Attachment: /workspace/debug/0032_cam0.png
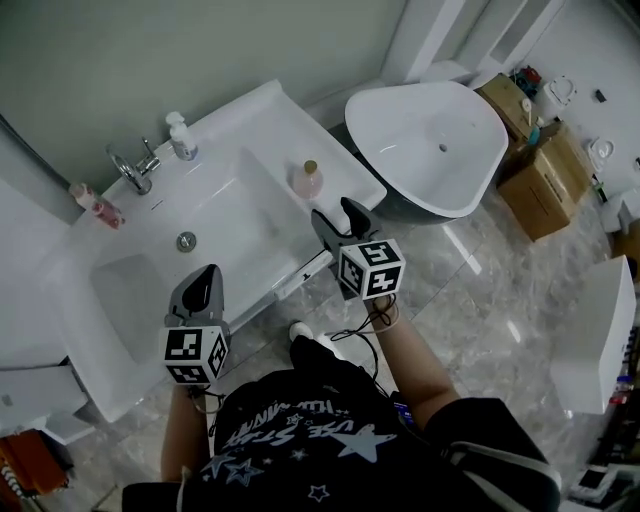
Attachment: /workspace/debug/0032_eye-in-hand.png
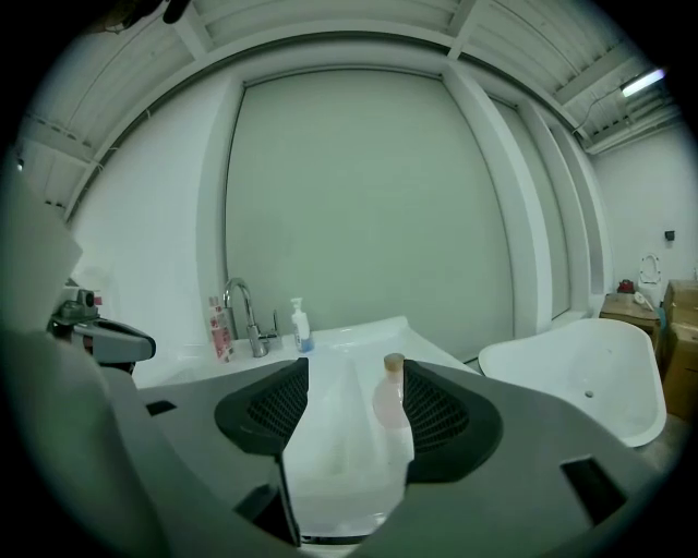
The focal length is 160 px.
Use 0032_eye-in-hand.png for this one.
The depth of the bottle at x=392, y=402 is 21 cm.
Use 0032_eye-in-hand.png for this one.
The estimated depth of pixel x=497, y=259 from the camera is 77 cm.
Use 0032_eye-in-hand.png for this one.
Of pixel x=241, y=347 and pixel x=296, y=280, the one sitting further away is pixel x=296, y=280.
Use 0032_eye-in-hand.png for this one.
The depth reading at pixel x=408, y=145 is 73 cm.
